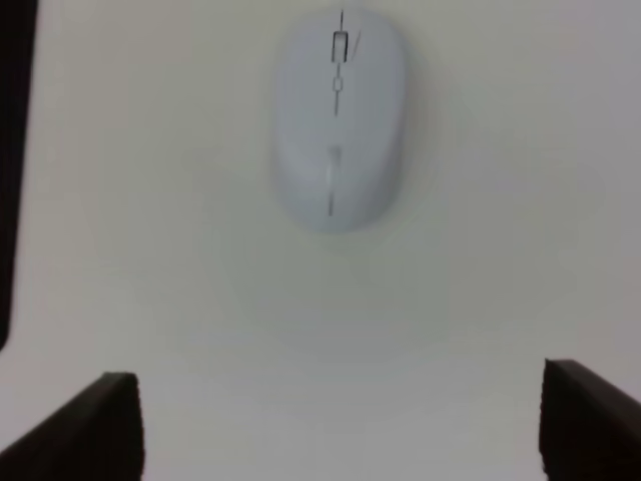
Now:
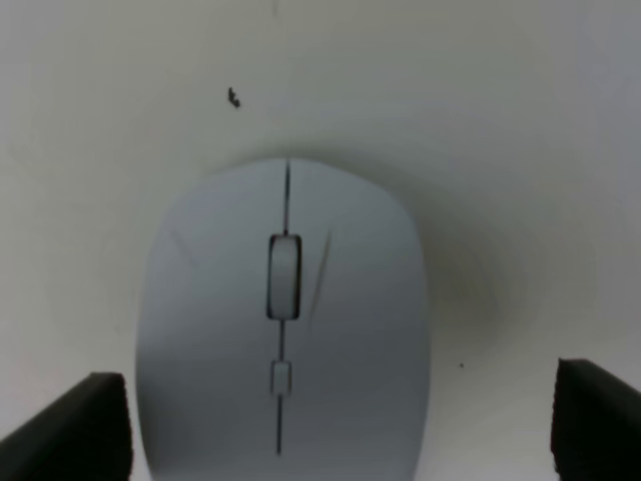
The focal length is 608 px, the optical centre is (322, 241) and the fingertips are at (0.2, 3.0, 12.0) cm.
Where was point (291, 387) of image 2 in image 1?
[342, 88]
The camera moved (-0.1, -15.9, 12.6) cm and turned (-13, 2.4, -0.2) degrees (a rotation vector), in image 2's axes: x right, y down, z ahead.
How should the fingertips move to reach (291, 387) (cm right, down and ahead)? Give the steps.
Match in image 1: (342, 88)
Lens distortion: small
Without the rotation = (342, 88) rotated by (13, -2.4, 0.2) degrees = (318, -70)
Parallax in y = -70 - 387 = -457 px
Pixels from centre = -70 - 241 = -311 px
Depth = (focal length * move down - pixels from centre * move ahead) / parallax = (608 * (-15.9) - (-311) * 12.6) / (-457) = (-9667.2 - (-3918.6)) / (-457) = -5748.6 / (-457) = 12.6 cm
Right of the camera = (x - centre x) * depth / focal length = (291 - 322) * 12.6 / 608 = -0.6 cm
Down from the camera = (y - centre y) * depth / focal length = (387 - 241) * 12.6 / 608 = 3.0 cm
Offset = (right, down, depth) - fingertips = (-0.6, 3.0, 12.6) - (0.2, 3.0, 12.0) = (-0.8, 0.0, 0.6) cm
Between the fingers? maybe
